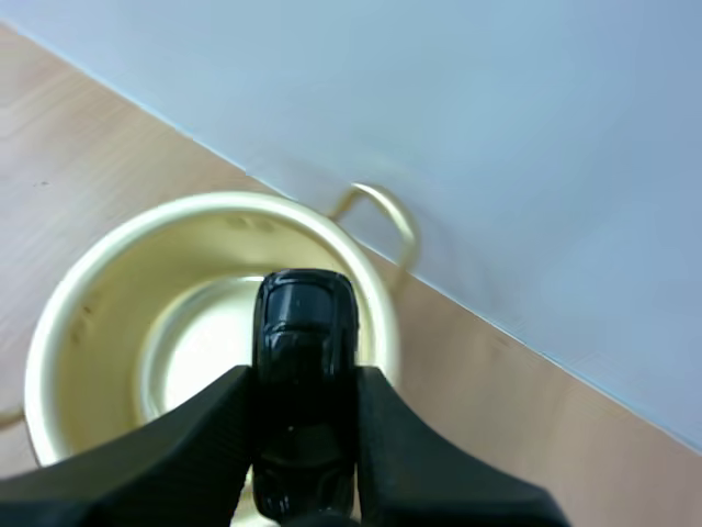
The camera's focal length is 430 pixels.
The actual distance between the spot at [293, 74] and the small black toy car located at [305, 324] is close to 14 cm.
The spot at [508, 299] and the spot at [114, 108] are 34 cm apart.
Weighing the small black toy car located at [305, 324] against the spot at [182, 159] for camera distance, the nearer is the small black toy car located at [305, 324].
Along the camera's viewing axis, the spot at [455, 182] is 19 cm out.
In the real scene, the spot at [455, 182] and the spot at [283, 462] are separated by 14 cm, point to point.
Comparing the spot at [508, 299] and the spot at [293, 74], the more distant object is the spot at [508, 299].
